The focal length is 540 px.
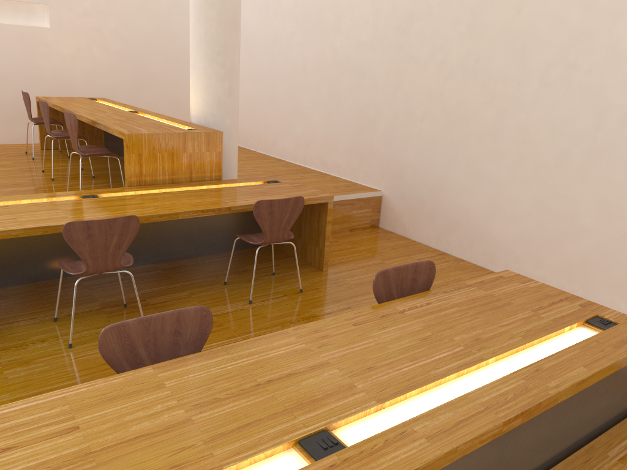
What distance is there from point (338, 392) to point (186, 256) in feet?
9.58

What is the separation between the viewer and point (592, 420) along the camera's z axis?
1944 millimetres

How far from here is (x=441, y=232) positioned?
192 inches

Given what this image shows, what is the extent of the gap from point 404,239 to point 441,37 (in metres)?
1.82

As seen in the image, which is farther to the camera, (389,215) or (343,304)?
(389,215)

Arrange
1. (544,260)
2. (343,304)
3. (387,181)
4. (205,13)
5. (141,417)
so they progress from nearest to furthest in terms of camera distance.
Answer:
(141,417), (343,304), (544,260), (205,13), (387,181)

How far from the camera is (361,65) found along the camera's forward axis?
17.9 feet

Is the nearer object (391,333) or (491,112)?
(391,333)

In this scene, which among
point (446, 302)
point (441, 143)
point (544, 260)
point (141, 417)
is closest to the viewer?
point (141, 417)

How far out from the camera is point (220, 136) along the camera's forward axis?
4.24m

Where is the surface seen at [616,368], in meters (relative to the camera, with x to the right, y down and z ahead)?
(1.07, 0.47, 1.91)

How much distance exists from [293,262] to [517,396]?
286cm

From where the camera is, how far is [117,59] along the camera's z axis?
708 centimetres

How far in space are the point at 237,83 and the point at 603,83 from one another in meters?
2.83

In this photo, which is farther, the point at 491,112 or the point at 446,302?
the point at 491,112

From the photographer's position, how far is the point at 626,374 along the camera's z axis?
6.61 feet

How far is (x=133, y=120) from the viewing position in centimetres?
454

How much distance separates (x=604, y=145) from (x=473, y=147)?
1060mm

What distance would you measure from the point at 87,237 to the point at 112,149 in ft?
13.4

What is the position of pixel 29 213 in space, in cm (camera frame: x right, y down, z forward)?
(-163, -12, 312)

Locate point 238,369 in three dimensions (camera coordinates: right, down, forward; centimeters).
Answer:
(-23, 42, 168)

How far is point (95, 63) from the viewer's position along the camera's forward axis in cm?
694

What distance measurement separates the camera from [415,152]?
5.02 m
